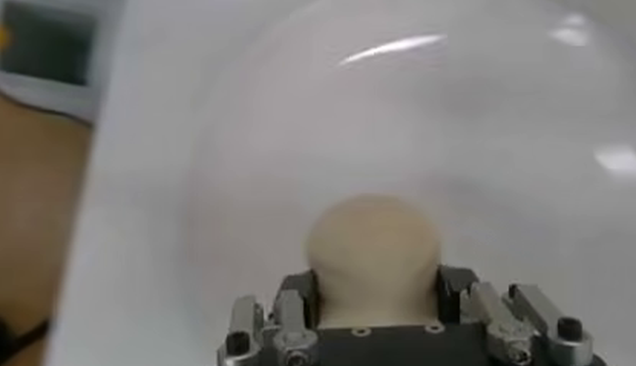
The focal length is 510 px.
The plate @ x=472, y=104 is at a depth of 318 millimeters.
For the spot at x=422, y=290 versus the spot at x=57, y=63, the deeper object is the spot at x=57, y=63.
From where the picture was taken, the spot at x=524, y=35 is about 311 millimeters away.
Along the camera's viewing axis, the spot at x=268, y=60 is 311 millimeters out.
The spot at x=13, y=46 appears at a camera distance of 849 millimeters.
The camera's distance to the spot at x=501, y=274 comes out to 317 millimeters.
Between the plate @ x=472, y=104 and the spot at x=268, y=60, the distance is 132 millimeters.
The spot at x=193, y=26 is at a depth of 332 millimeters.
